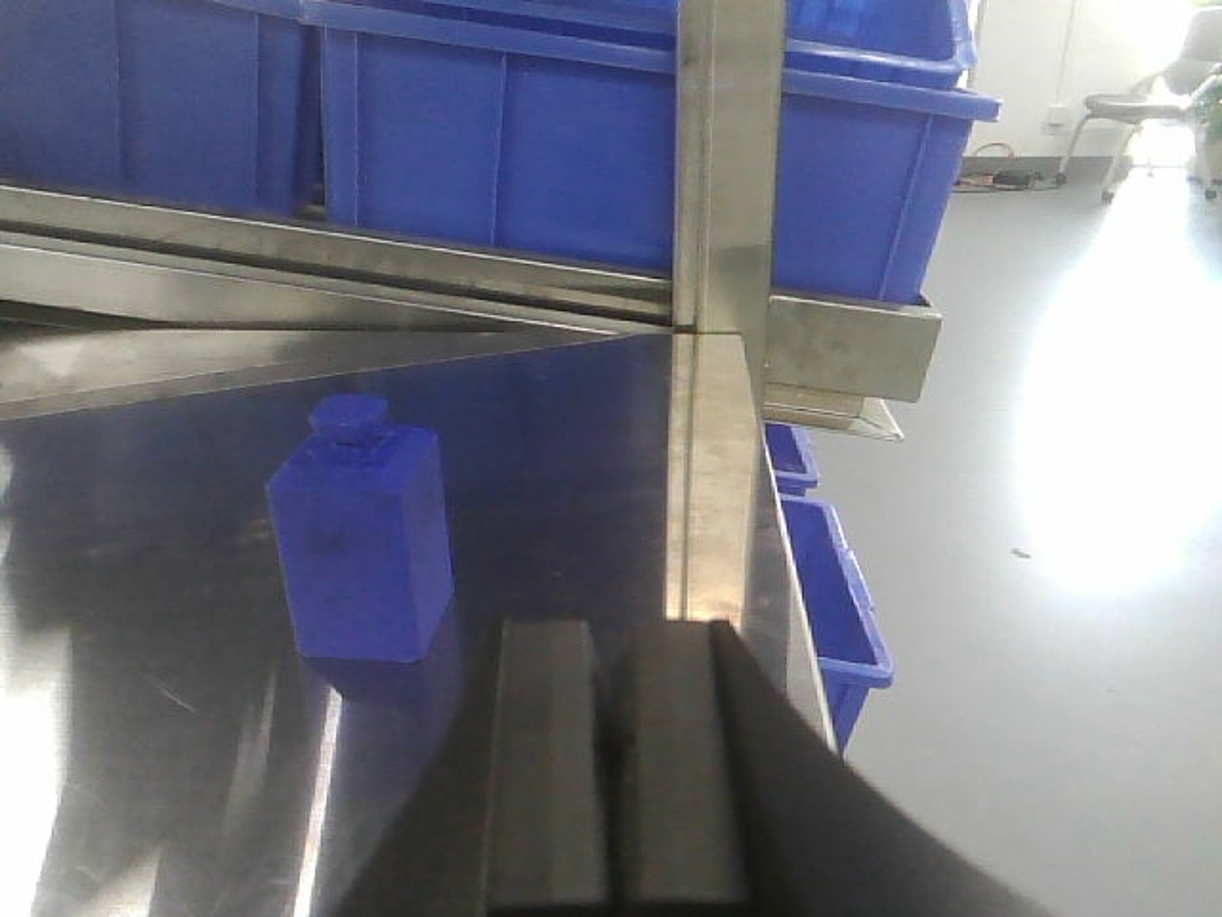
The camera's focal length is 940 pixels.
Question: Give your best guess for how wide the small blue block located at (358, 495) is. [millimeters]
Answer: 56 millimeters

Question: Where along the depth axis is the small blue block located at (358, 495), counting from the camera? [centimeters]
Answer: 29.4 centimeters

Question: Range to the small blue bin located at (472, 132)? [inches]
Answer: 25.7 inches

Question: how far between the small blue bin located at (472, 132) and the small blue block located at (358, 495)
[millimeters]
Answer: 423 millimeters

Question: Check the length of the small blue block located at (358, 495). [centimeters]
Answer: 8.9 centimeters

